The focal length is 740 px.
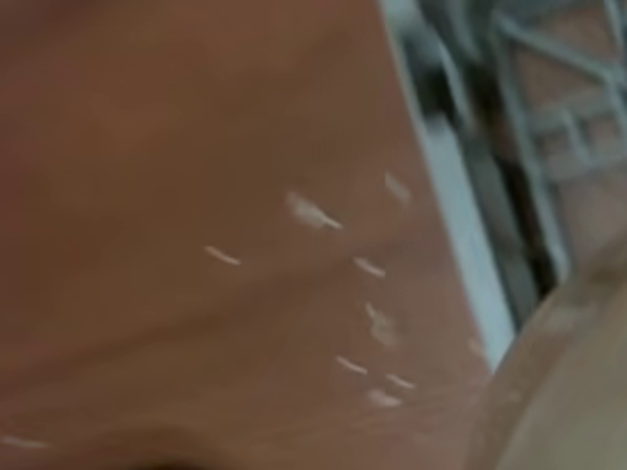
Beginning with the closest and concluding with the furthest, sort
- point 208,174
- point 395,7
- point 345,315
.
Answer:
point 395,7 < point 345,315 < point 208,174

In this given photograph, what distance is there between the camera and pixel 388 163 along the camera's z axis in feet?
0.998

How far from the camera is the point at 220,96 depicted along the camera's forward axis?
34.3 cm

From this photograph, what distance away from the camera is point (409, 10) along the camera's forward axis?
19.6cm

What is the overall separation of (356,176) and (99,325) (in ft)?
0.482

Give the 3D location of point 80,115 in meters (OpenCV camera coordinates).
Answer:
(-0.107, -0.056, 0.378)

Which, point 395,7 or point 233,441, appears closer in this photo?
point 395,7

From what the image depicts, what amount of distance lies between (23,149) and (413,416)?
0.233 meters

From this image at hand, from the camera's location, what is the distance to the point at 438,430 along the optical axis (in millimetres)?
290

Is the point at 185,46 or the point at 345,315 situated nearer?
the point at 345,315

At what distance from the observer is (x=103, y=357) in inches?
14.46

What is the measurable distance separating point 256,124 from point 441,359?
0.425ft

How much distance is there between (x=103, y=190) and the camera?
14.57 inches

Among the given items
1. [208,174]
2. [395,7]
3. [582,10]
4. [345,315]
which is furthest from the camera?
[208,174]

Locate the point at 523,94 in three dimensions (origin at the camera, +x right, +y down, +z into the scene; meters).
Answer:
(0.077, -0.051, 0.264)

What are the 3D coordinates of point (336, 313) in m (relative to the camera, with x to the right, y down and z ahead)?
(0.011, 0.033, 0.313)

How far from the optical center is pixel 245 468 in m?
0.331

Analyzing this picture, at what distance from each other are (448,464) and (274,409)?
0.263 ft

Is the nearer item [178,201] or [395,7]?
[395,7]

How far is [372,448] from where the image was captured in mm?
303

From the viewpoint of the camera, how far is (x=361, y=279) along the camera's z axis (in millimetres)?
308

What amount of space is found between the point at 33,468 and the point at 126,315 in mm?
94

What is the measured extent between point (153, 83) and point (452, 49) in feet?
0.590
